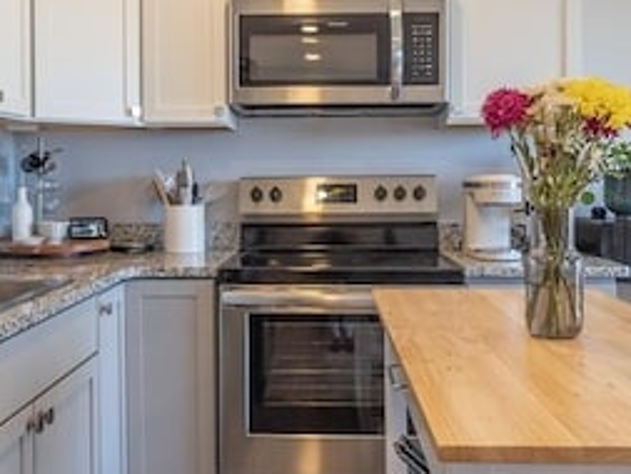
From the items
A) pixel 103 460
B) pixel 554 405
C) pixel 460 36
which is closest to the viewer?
pixel 554 405

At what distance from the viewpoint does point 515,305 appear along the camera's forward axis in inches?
66.2

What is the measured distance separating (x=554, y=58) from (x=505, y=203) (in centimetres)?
54

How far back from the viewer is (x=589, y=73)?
3045 millimetres

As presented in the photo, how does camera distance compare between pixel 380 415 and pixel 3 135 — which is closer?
pixel 380 415

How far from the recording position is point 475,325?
1469 millimetres

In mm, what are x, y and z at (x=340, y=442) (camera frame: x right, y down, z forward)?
(74, 624, 2417)

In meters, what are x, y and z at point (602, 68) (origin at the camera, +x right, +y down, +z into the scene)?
(1.15, -0.68, 3.10)

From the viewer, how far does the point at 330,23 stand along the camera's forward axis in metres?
2.63

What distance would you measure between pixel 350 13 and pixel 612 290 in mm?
1247

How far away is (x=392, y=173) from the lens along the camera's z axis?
3.04 metres

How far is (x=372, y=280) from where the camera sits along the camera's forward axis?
2.40m

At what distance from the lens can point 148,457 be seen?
98.1 inches

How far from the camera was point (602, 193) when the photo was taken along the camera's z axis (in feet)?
9.56

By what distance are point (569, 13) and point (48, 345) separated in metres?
2.03

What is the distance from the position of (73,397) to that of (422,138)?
5.50 feet

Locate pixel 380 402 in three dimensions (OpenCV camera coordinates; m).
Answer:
(0.20, 0.50, 2.42)

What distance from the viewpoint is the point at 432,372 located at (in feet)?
3.64

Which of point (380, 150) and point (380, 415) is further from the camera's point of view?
point (380, 150)

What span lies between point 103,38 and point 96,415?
4.15ft

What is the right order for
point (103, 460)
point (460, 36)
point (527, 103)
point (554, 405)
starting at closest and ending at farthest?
point (554, 405) → point (527, 103) → point (103, 460) → point (460, 36)

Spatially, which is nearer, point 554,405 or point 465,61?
point 554,405

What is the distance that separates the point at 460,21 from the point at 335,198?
0.81 meters
